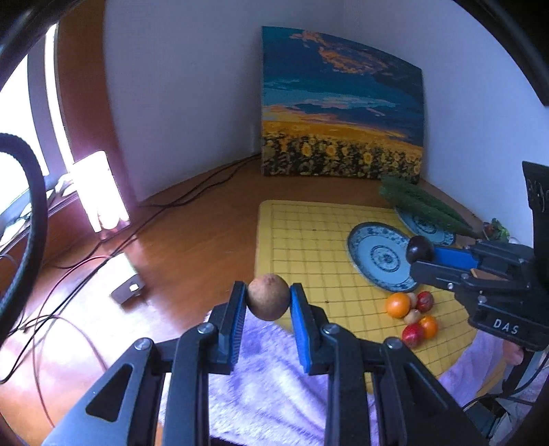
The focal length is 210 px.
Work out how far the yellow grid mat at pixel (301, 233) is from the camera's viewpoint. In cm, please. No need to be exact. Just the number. 34
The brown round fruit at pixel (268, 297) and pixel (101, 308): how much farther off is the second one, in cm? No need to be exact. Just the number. 12
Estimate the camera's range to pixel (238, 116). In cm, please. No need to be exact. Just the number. 46
